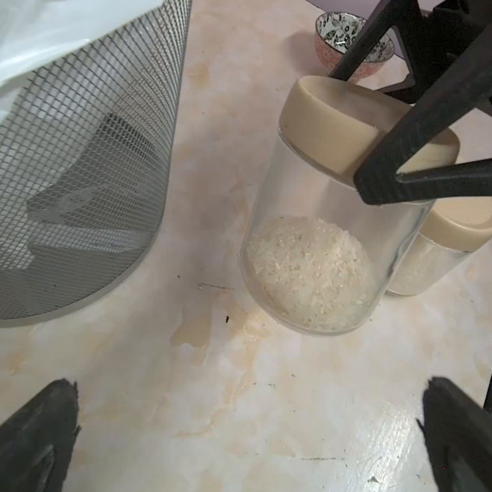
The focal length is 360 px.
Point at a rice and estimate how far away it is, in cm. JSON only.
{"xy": [309, 263], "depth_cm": 16.6}
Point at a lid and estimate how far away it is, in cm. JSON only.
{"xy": [465, 220], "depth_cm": 25.5}
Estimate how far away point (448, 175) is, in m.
0.13
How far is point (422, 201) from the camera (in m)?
0.15
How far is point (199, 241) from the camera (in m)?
0.32
